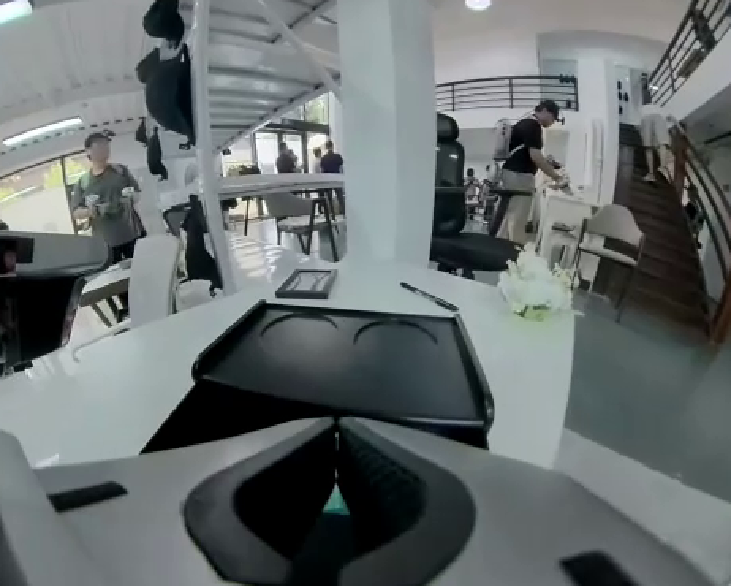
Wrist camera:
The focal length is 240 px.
Operator: How far off is the point at 171,232 from the box seen at 345,353? Use a full sentence.
Robot: From the box seen at 345,353 to the point at 171,232 it is 260.6 cm.
Operator: Which of these two is further from the camera: the box seen at 345,353, the point at 171,232? Use a full sentence.
Robot: In this photo, of the box seen at 345,353 and the point at 171,232, the more distant one is the point at 171,232.
Operator: which is nearer, the point at 377,241 or the point at 529,450
Use a full sentence.
Robot: Comparing the point at 377,241 and the point at 529,450, the smaller distance from the camera belongs to the point at 529,450.
Operator: depth from camera for the point at 494,360
Use a full sentence.
Robot: The photo places the point at 494,360 at a depth of 29.9 cm.
Operator: dist the point at 529,450 to the point at 494,360? Use a full sentence.
Robot: The distance separating the point at 529,450 and the point at 494,360 is roughly 13.5 cm.
Operator: Which has the larger depth value, the point at 450,349 or the point at 451,391? Use a full sentence.
Robot: Depth comparison of the point at 450,349 and the point at 451,391: the farther is the point at 450,349.
Operator: Can you tell how far the point at 429,350 is from the camera? Use a full sentence.
Robot: The point at 429,350 appears at a camera distance of 21.4 cm.
Operator: dist the point at 451,391 to the point at 377,241? Use a full sentence.
Robot: A straight line from the point at 451,391 to the point at 377,241 would be 63.5 cm long.
